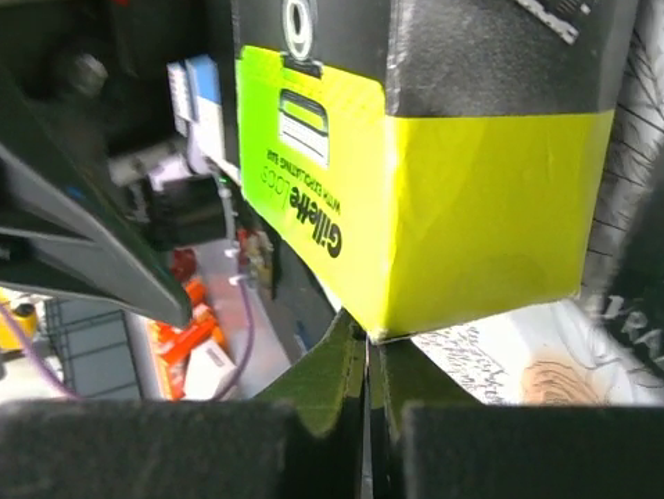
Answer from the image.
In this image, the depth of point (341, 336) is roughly 4.3 inches.
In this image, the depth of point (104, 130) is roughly 9.0 inches.
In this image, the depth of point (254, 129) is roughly 6.1 inches.
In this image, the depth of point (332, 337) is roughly 4.3 inches.
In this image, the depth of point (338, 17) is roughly 3.9 inches.
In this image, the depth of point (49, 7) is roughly 7.9 inches.
